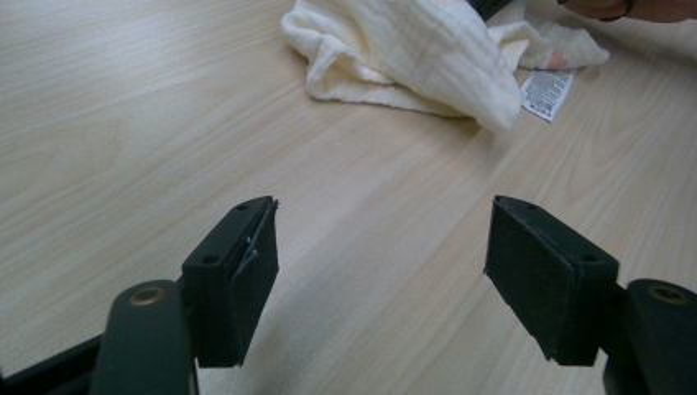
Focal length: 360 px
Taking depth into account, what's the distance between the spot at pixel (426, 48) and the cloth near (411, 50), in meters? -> Approximately 0.008 meters.
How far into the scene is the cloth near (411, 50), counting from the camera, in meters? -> Approximately 0.201 meters.
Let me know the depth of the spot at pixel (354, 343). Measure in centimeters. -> Approximately 13.6 centimeters.
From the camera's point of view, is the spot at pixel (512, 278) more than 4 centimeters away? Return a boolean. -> True
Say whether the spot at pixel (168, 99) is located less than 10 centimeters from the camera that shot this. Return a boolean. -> False
